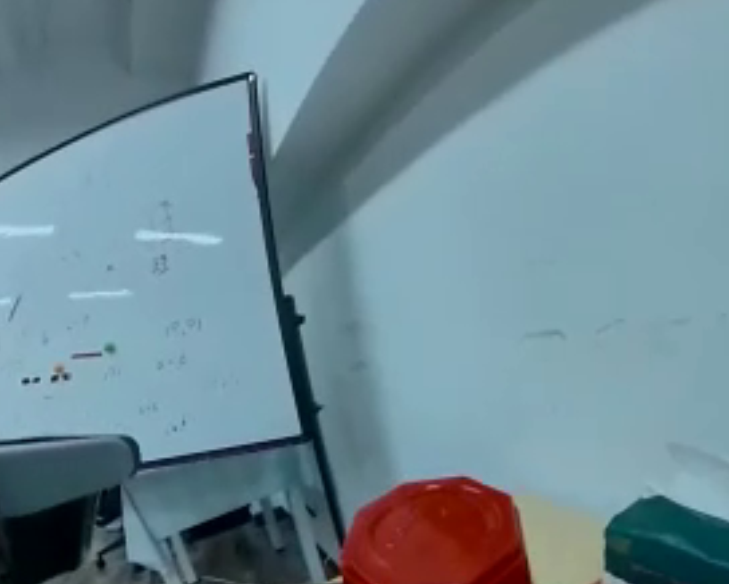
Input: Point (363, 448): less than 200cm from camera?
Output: yes
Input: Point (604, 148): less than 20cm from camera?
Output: no
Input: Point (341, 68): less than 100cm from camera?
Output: yes
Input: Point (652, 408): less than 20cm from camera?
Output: no
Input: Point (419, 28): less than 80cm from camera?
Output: yes
